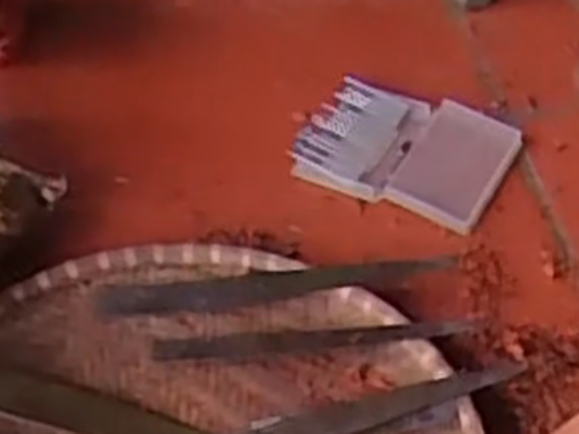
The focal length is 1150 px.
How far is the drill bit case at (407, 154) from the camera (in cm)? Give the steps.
Opposite edges: (309, 117), (502, 182)
True size ~ 13.7 cm
Apparent size = sqrt((502 - 309)**2 + (182 - 117)**2) = 204 px
Distance = focal length * true size / apparent size = 1150 * 13.7 / 204 = 77.2 cm
